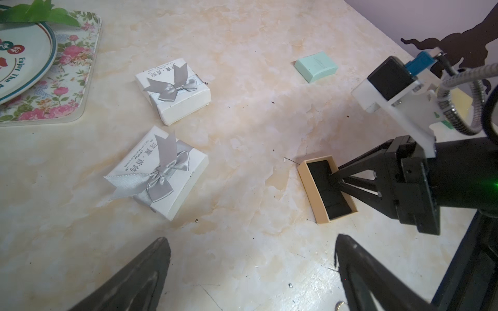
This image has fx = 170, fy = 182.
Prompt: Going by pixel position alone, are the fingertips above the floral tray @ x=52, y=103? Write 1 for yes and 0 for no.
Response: 0.

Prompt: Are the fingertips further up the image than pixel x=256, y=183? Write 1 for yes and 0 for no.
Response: 0.

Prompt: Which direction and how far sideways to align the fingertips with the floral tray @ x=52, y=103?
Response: Around 263 millimeters to the left.

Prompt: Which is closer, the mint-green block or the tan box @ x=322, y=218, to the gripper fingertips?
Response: The closer one is the tan box.

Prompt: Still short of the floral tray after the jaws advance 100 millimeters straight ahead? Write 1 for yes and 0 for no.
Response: 1

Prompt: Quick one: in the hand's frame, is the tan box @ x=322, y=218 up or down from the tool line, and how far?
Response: Move 89 millimeters down.

